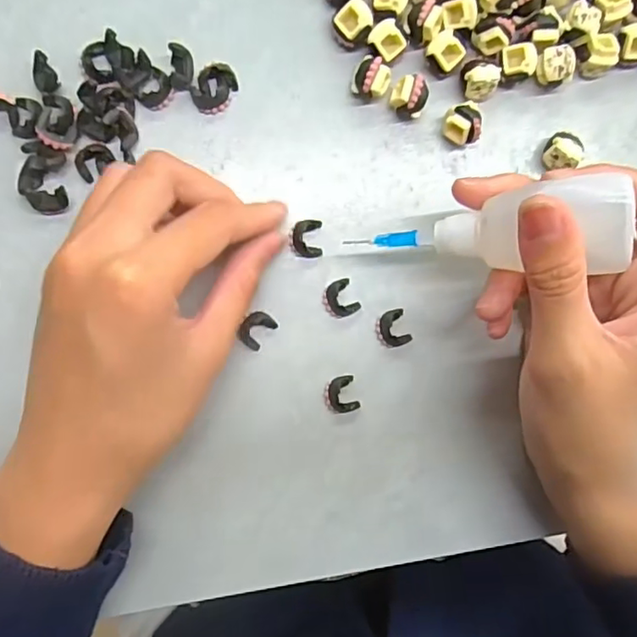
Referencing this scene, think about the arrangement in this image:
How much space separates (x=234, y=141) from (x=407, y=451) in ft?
0.510

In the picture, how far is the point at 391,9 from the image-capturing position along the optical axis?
247mm

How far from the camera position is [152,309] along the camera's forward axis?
0.191 m

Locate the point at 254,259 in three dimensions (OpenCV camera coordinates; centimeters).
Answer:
(-2.5, -2.3, 23.7)

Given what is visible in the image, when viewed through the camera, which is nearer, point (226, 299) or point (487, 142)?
point (226, 299)

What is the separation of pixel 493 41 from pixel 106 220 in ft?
0.579

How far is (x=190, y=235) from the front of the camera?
0.669ft

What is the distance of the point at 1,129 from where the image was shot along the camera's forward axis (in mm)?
247

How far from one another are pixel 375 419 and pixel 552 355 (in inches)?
3.48

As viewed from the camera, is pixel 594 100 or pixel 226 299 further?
pixel 594 100

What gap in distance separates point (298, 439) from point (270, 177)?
0.115 metres

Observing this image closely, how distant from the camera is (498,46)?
253 mm

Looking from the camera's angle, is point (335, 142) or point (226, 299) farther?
point (335, 142)

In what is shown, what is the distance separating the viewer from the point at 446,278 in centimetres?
26.0

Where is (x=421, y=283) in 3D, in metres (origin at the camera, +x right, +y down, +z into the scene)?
(0.045, -0.016, 0.262)

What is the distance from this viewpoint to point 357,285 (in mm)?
262

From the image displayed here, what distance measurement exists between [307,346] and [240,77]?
0.391 feet

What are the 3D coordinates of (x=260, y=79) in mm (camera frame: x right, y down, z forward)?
(-25, -103, 256)

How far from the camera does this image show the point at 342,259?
26.1 centimetres

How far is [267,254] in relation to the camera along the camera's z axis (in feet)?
0.794

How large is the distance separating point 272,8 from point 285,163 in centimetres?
6.5
